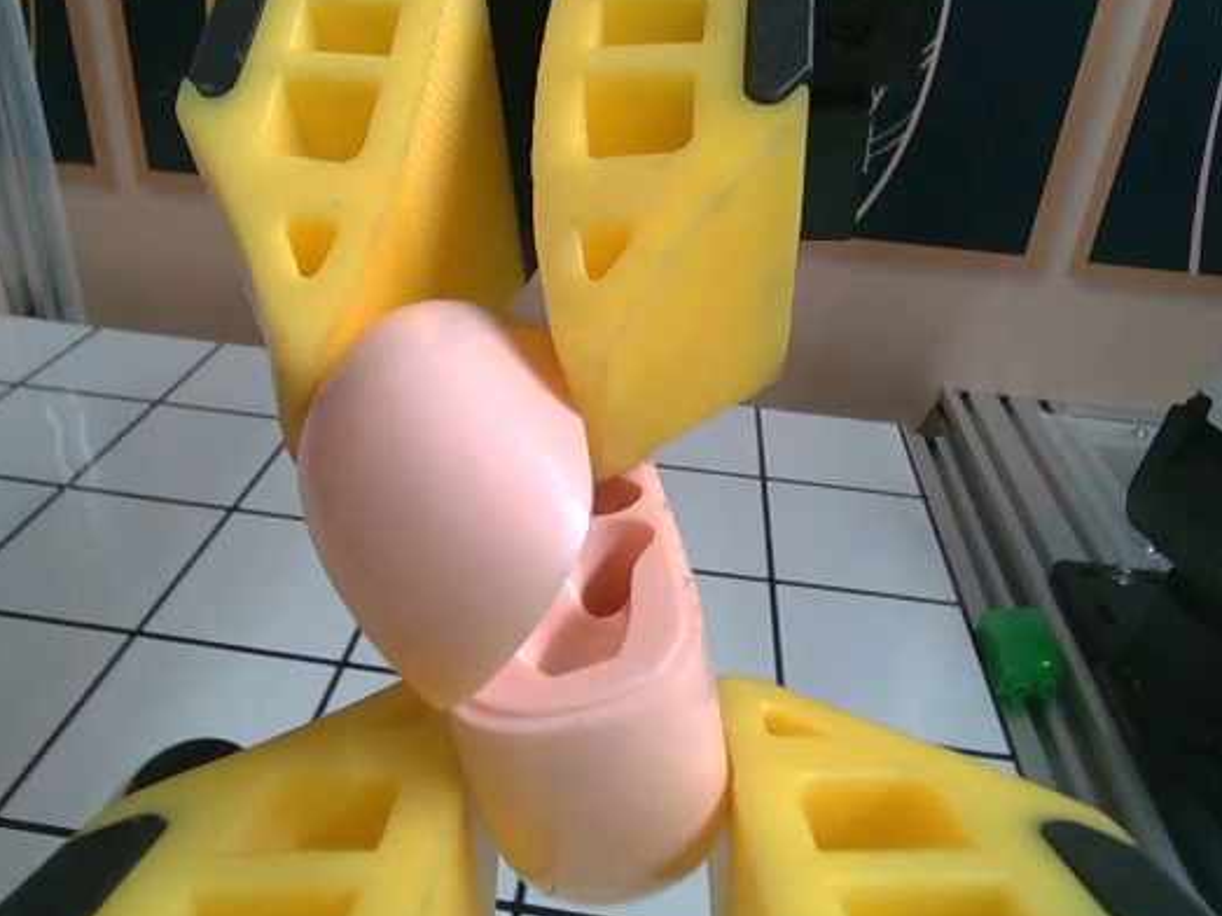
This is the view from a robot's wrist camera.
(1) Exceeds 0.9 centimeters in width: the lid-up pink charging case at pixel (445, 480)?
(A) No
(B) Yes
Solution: B
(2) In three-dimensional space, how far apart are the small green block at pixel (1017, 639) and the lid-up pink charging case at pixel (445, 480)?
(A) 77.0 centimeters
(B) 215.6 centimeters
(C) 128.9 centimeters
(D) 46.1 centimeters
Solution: D
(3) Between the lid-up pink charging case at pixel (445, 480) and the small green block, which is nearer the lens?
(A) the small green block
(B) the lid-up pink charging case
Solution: B
